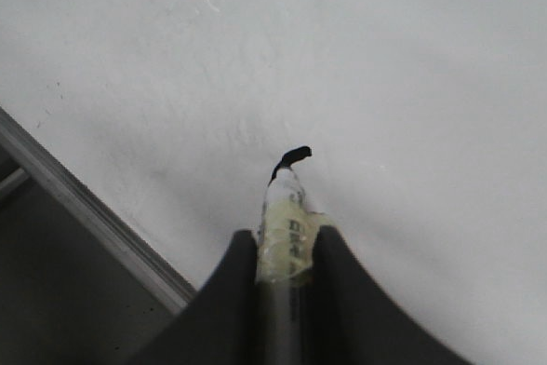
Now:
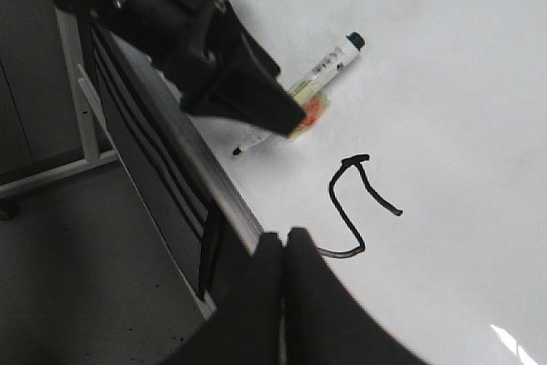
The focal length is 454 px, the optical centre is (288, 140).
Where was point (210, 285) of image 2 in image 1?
hidden
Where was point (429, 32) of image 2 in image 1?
out of view
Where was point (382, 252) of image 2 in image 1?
hidden
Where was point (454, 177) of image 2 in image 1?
[453, 150]
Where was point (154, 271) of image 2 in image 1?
hidden
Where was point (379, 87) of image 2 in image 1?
[287, 23]
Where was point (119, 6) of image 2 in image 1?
moved
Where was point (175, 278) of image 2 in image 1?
hidden
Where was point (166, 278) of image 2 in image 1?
hidden
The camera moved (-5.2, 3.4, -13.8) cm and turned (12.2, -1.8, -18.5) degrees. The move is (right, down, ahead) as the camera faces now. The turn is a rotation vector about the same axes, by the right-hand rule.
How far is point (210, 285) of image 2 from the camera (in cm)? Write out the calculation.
Match in image 1: hidden, so can't triangulate
Depth ~ 68.2 cm
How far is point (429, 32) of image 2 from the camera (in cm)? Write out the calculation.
Match in image 1: out of view, so can't triangulate
Depth ~ 32.6 cm
